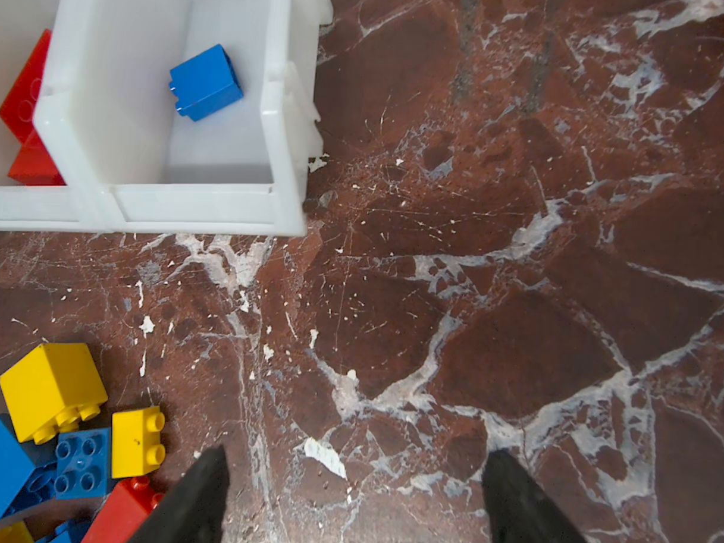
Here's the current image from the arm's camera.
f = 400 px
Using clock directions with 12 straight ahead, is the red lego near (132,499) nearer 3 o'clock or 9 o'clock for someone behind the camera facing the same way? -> 9 o'clock
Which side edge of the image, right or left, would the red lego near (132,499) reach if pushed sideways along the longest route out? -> Right
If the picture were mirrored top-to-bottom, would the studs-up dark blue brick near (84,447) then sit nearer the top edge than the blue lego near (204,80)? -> Yes
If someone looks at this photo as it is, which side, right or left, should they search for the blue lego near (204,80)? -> Left
